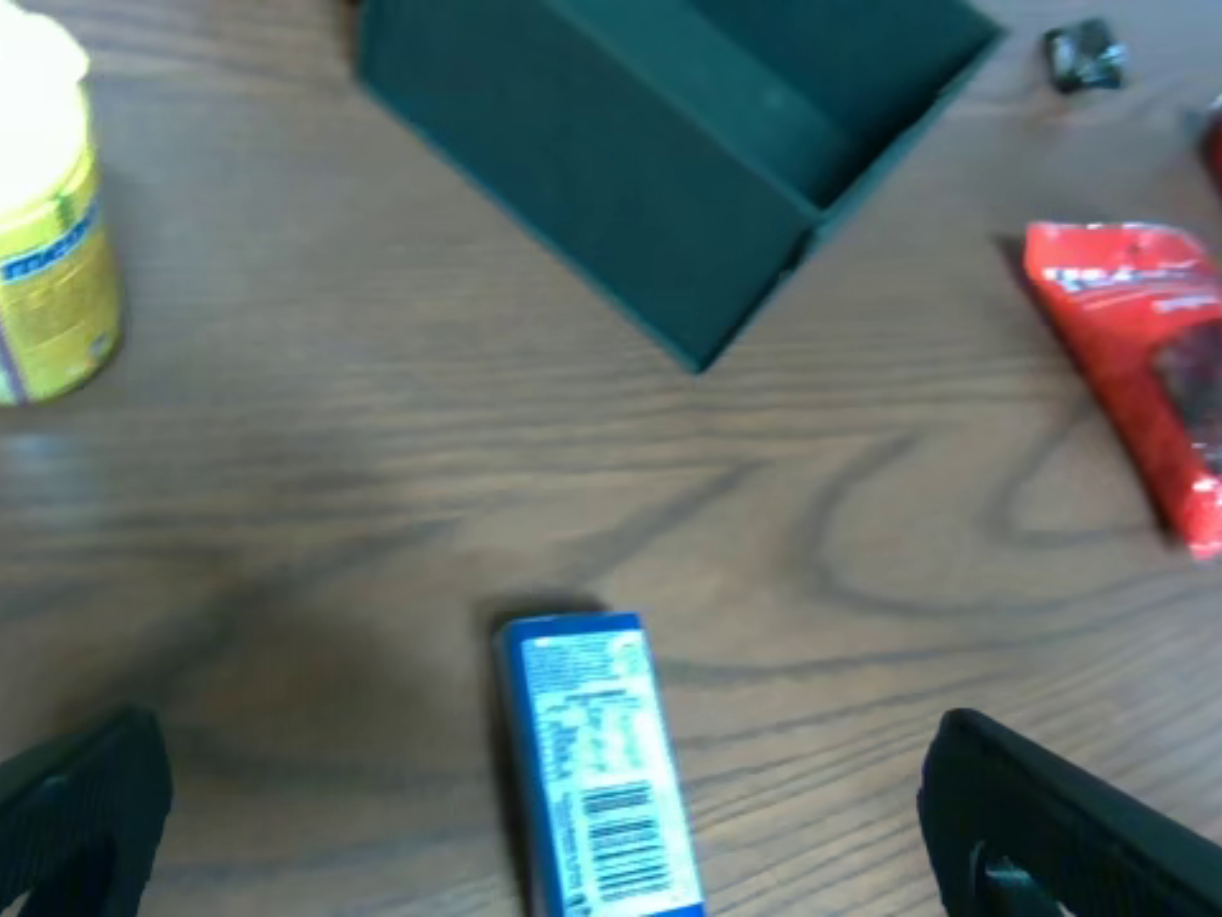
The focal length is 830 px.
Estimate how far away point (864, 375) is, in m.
0.334
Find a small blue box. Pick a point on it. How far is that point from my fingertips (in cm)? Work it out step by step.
Where the fingertips would meet: at (528, 751), depth ≈ 9.5 cm
Small blue box: at (614, 854), depth ≈ 19.5 cm
Ahead = object depth - fingertip depth = 19.5 - 9.5 = 10.0 cm
Right of the fingertips ≈ 1.9 cm
Down from the fingertips ≈ 6.0 cm
Distance = √(ahead² + right² + down²) = √(10.0² + 1.9² + 6.0²) = 11.8 cm
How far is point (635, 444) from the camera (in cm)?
28.2
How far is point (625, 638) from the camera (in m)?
0.221
